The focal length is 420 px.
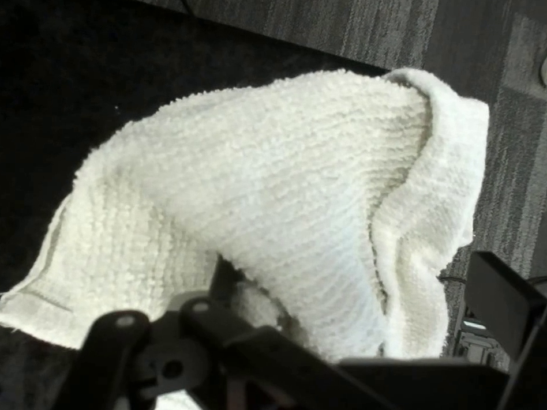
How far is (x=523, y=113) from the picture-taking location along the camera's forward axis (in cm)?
120.1

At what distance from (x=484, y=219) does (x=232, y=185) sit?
1.22 meters

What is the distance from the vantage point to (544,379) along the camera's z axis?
79 mm

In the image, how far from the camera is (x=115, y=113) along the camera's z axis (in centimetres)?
20.1

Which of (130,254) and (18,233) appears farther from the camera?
(18,233)

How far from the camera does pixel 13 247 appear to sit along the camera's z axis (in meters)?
0.19

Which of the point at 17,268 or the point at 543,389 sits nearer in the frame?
the point at 543,389

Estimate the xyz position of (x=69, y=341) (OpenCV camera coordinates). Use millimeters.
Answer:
(-91, 61, 189)

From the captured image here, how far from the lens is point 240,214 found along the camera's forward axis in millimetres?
133

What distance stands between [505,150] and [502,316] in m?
1.23

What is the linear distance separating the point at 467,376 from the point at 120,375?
7.3 centimetres

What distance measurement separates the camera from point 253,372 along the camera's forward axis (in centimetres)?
8.6

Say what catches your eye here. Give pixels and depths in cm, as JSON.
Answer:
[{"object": "white towel", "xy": [261, 170], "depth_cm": 13.7}]

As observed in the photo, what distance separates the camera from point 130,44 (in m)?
0.20

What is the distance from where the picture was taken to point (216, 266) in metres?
0.14

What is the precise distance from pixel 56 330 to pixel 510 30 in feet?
4.47

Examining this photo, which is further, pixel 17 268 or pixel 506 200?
pixel 506 200

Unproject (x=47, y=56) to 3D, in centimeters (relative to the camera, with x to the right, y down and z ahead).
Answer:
(-10.3, -6.8, 19.5)
